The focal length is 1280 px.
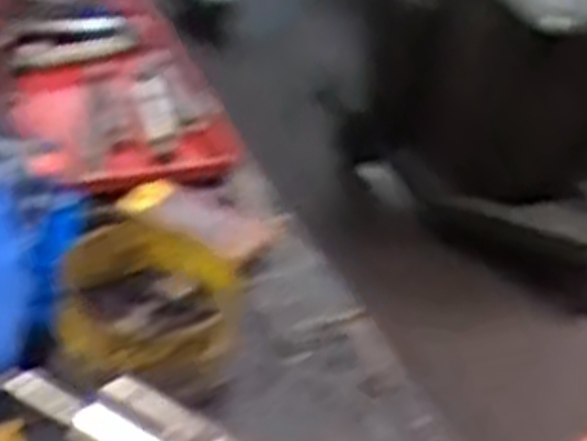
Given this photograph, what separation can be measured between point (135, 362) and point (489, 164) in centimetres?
129.6

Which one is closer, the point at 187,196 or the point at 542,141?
the point at 187,196

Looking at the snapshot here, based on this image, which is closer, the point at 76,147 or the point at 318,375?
the point at 318,375

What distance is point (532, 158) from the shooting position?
1920mm

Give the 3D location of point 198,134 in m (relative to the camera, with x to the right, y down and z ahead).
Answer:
(-0.070, -0.063, 0.944)

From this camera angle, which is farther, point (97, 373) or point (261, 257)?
point (261, 257)

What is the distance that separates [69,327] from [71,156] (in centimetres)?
18.7

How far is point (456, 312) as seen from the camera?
2004 mm

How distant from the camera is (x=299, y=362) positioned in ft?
2.646

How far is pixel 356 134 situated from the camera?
200.5cm

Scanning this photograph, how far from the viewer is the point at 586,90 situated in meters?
1.907

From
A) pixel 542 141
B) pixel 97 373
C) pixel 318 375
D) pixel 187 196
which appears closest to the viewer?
pixel 97 373

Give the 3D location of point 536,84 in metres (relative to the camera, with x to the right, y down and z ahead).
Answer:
(0.356, -0.198, 1.934)

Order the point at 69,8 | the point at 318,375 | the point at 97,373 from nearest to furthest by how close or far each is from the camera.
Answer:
the point at 97,373, the point at 318,375, the point at 69,8

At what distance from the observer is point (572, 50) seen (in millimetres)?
1905

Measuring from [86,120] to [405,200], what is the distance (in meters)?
1.097

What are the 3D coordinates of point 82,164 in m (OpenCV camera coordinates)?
(-0.146, -0.039, 0.883)

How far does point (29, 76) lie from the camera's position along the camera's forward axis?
98.9cm

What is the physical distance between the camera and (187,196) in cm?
89.1

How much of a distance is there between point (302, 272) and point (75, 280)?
171 mm

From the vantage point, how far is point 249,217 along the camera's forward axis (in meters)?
0.893

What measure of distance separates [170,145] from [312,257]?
14.1 centimetres

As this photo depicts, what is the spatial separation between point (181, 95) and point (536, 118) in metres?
1.044
